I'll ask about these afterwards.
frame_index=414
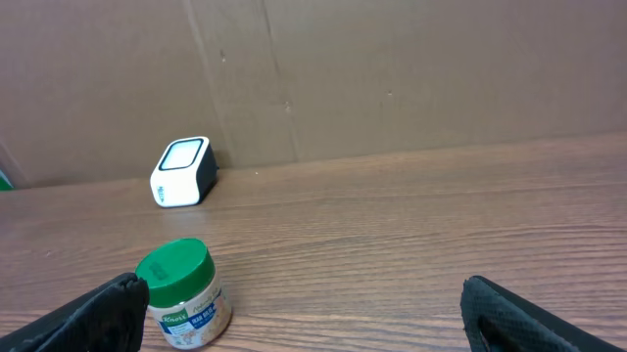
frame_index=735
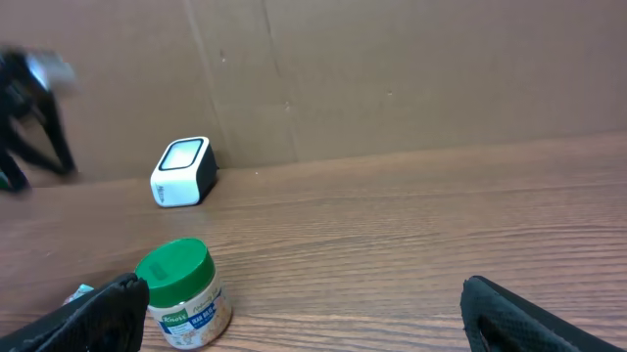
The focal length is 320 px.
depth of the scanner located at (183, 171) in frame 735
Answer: 0.552 metres
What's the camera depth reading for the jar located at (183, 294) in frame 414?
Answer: 0.268 metres
